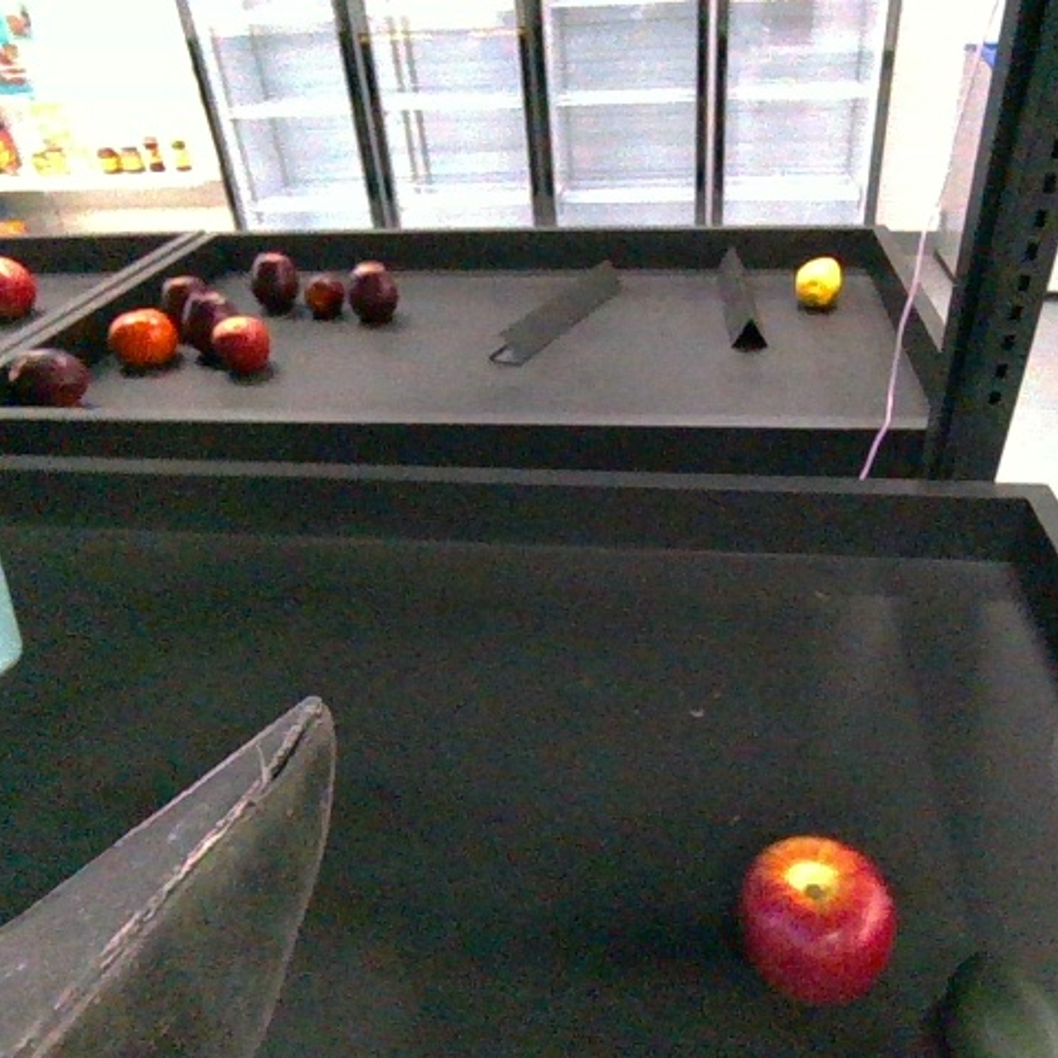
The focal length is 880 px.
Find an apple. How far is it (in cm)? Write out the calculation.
Position in the image: (818, 918)
Edge pixels: (817, 836), (817, 1003)
Size in the image = 1003 − 836 = 167 px
Physical size ≈ 8.3 cm
Distance from the camera = focal length × physical size ÷ size in the image = 880 × 8.3 ÷ 167 = 43.7 cm
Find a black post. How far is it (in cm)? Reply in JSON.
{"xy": [1030, 221], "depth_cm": 65.4}
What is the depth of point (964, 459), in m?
0.790
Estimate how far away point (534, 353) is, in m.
1.226
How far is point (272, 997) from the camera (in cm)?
8.7
